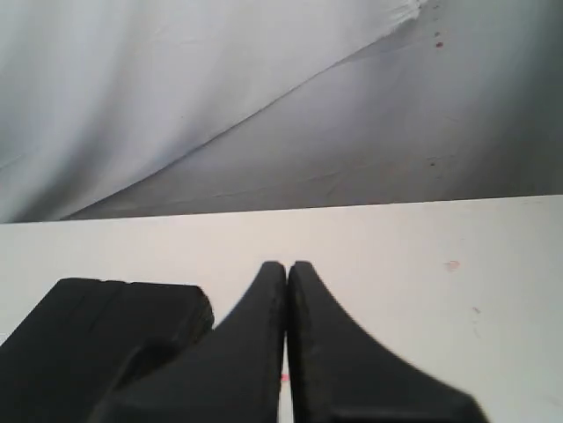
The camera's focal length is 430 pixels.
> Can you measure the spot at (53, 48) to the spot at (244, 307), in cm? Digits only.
93.0
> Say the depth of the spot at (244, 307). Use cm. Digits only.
8.9
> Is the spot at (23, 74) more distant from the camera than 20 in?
yes
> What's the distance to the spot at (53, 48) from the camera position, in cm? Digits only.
85.2
